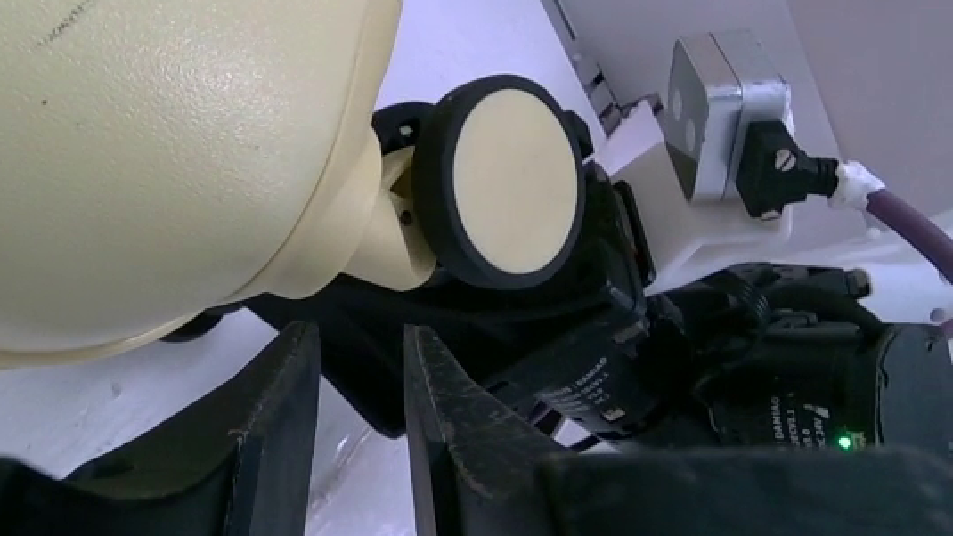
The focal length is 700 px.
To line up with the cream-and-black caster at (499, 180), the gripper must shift right.
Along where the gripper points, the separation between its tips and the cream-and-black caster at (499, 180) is 5 cm.
